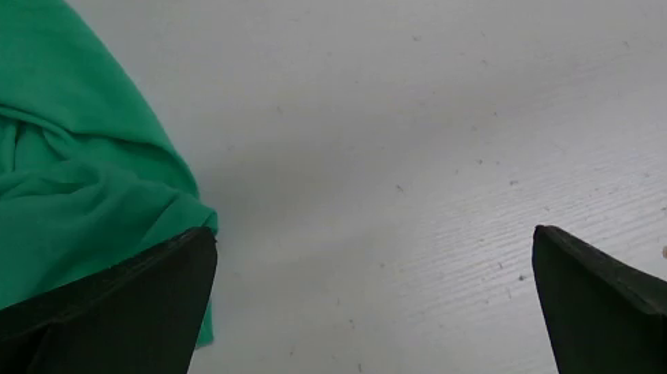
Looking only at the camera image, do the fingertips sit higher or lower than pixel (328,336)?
In the camera image, the fingertips appear higher than pixel (328,336).
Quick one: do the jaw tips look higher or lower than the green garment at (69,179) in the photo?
In the photo, the jaw tips appear lower than the green garment at (69,179).
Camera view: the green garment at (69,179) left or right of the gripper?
From the hand's current position, the green garment is to the left.
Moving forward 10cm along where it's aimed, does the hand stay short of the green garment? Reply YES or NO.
NO
